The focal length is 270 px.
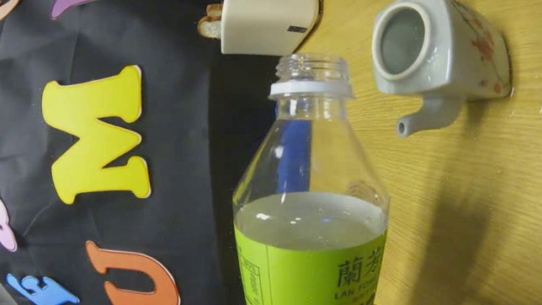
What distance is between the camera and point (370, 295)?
0.279 ft

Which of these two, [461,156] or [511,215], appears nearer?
[511,215]

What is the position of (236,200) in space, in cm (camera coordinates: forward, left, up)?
(9.9, 1.3, -2.0)

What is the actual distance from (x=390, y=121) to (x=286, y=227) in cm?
23.7

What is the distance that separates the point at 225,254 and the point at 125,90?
51.1cm

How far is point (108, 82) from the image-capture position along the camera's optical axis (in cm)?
52.4

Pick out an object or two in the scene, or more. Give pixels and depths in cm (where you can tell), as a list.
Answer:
- white teapot [440,52]: 10.5 cm
- green-labelled water bottle [310,264]

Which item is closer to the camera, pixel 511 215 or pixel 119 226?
pixel 511 215

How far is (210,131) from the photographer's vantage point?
57.6 cm

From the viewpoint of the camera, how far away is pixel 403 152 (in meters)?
0.248

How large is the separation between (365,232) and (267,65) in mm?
567

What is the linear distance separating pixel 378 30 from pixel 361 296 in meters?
0.174

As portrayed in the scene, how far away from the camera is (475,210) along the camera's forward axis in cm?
15.4

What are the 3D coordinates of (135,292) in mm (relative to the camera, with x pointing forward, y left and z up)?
(612, 422, -438)

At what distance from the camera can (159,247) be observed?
60.3 cm

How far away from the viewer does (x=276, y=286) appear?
0.081 metres

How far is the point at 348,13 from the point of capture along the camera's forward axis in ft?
1.141

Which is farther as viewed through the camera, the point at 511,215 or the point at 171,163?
the point at 171,163
